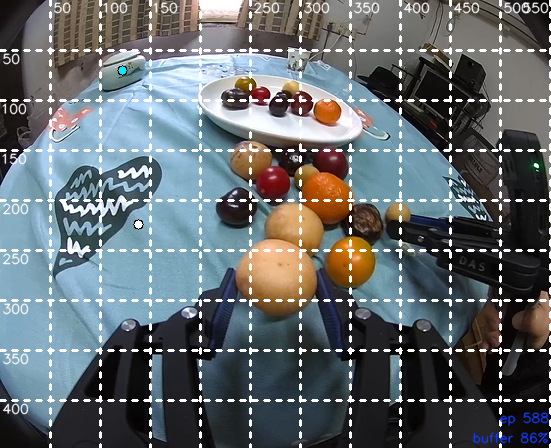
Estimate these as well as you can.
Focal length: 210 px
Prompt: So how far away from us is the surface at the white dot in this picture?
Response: 15.5 centimetres

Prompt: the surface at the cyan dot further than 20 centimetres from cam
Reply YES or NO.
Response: YES

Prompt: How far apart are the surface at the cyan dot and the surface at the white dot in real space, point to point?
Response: 46.6 centimetres

